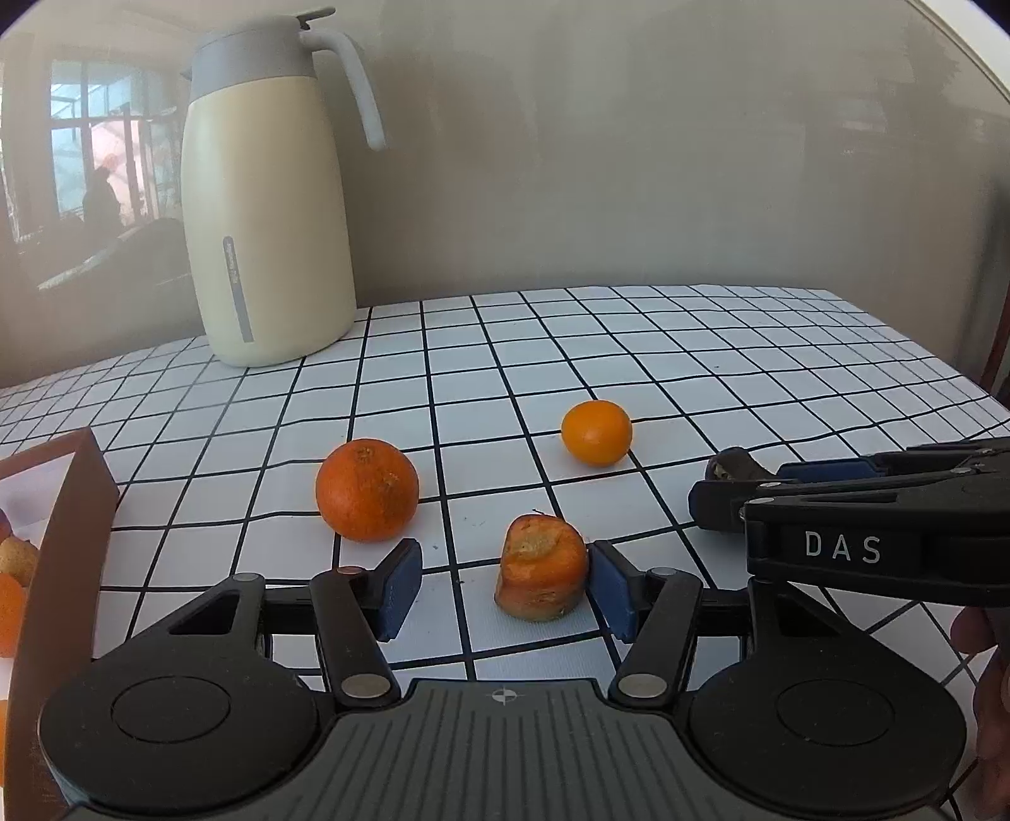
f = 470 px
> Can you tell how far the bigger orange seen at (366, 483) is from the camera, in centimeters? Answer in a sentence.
The camera sees the bigger orange seen at (366, 483) at a depth of 16.7 cm.
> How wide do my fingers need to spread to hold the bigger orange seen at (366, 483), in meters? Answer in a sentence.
The breadth of the bigger orange seen at (366, 483) is about 0.040 m.
